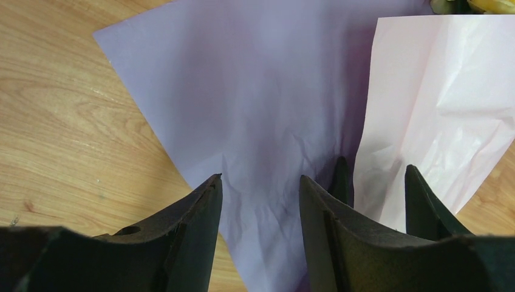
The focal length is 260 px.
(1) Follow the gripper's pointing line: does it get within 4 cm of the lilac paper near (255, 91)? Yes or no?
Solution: yes
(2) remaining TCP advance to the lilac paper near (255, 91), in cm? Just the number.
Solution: 9.7
